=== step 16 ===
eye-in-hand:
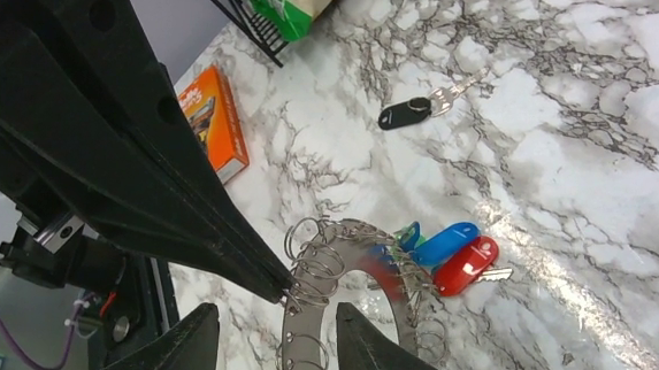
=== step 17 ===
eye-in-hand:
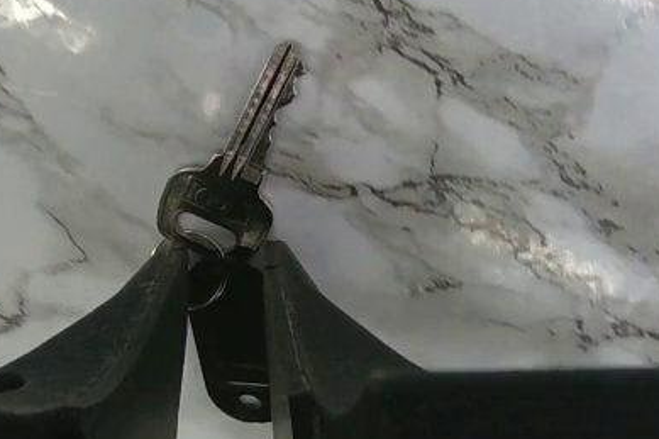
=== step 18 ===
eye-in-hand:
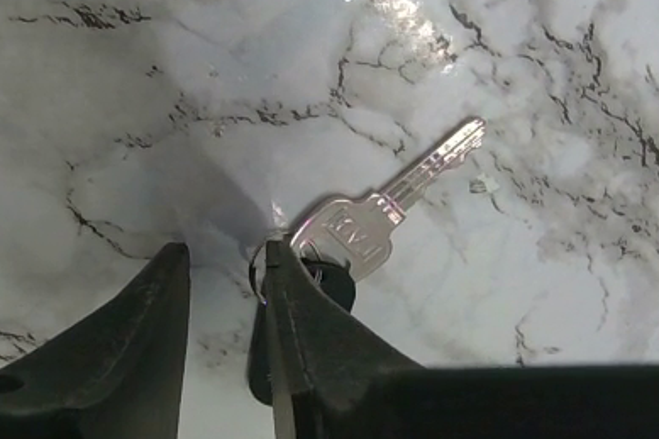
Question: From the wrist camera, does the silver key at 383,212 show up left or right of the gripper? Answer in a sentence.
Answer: I'd say right.

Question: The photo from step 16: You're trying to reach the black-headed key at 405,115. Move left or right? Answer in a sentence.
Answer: I'd say right.

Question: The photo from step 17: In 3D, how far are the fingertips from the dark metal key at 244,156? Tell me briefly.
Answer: 23 mm in a straight line.

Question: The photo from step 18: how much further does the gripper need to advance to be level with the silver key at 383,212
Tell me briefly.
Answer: 12 mm in the pointing direction.

